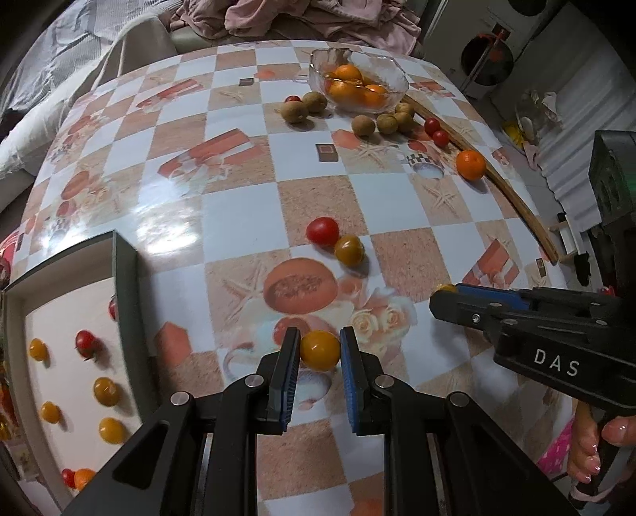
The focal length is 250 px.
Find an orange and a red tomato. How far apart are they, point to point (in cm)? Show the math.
Orange: pixel (471, 164), depth: about 22.2 cm
Red tomato: pixel (323, 232), depth: about 17.3 cm
Difference in the image plane: about 19.6 cm
Depth difference = 22.2 - 17.3 = 4.9 cm
Distance = sqrt(difference in the image plane^2 + depth difference^2) = sqrt(19.6^2 + 4.9^2) = 20.2 cm
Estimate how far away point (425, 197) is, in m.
0.22
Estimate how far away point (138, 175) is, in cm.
18.2
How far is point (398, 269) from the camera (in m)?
0.19
